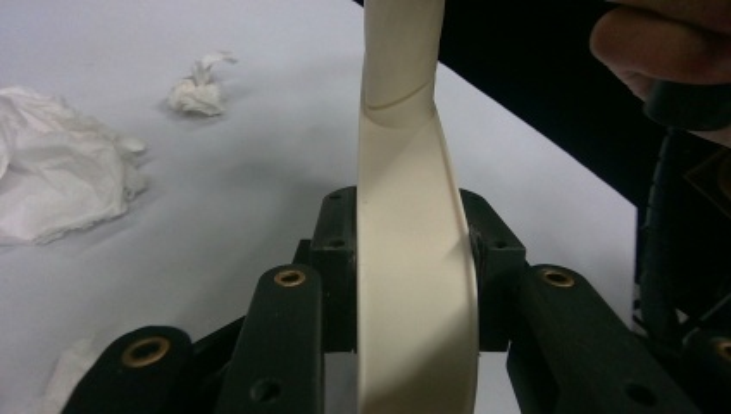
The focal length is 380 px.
farther of pixel 256,62 and pixel 438,309 ... pixel 256,62
farther of pixel 435,371 and pixel 699,80 ... pixel 699,80
farther of pixel 626,261 and pixel 278,175 ... pixel 626,261
estimated depth of pixel 364,228 (centimetres) ... 8.3
